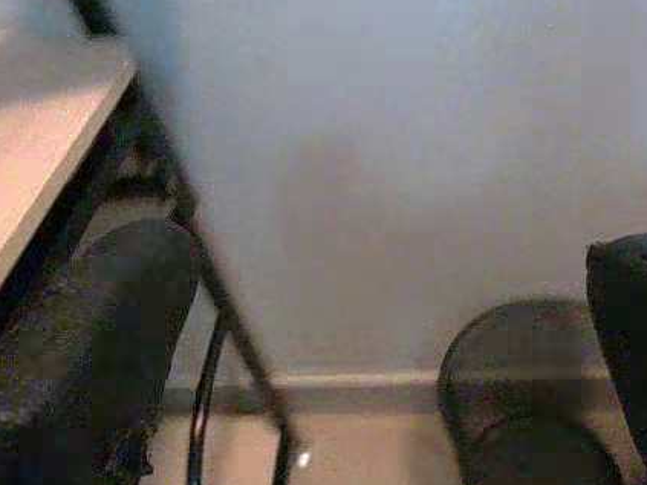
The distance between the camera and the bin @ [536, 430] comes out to eighty-eight centimetres.
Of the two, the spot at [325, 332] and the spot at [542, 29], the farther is the spot at [325, 332].
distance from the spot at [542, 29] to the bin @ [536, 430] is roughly fifty-nine centimetres
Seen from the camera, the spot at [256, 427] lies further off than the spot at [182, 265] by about eighty-six centimetres.
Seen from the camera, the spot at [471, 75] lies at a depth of fifty-six centimetres.
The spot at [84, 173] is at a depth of forty-seven centimetres.
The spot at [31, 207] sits thirty-eight centimetres from the camera.
